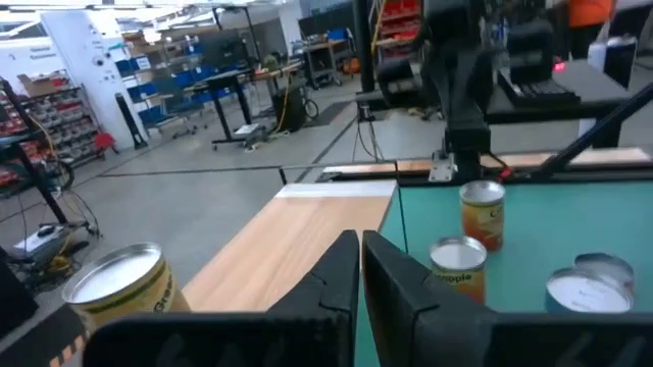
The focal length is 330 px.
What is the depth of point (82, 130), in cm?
486.0
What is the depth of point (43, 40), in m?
4.57
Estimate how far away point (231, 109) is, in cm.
548.8
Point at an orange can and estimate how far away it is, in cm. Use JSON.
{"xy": [482, 193], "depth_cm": 52.2}
